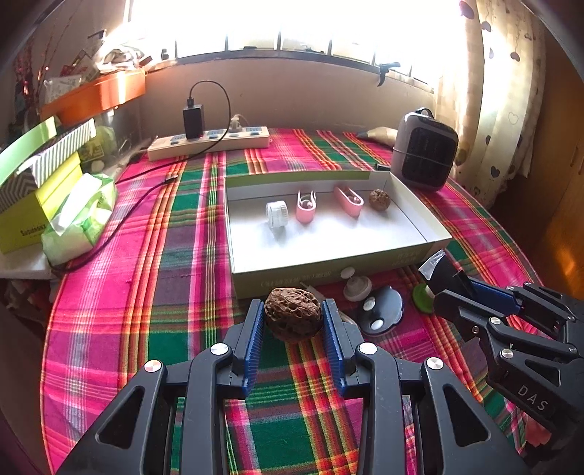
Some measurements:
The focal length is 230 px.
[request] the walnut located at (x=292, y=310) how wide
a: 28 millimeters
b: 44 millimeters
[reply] a
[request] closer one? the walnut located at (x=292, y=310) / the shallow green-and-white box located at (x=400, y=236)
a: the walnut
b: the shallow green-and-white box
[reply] a
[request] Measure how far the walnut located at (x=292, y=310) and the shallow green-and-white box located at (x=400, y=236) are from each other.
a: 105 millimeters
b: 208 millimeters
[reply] b
